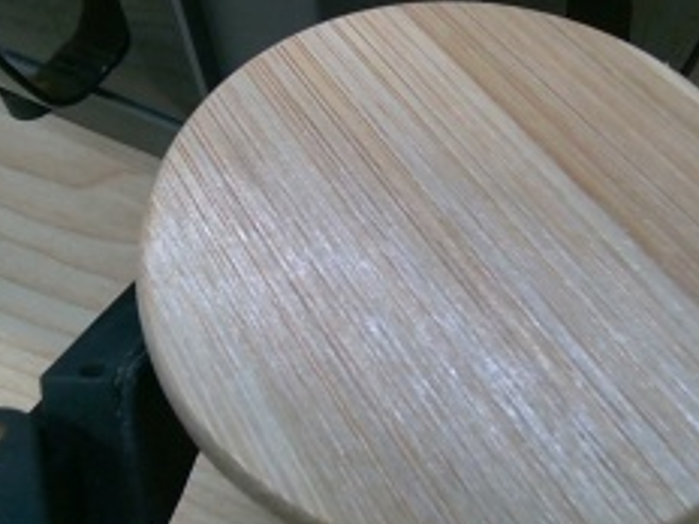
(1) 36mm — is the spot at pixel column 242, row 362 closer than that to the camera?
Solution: no
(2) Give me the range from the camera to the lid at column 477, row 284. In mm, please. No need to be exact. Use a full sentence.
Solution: The estimated depth of the lid at column 477, row 284 from the camera is 65mm.
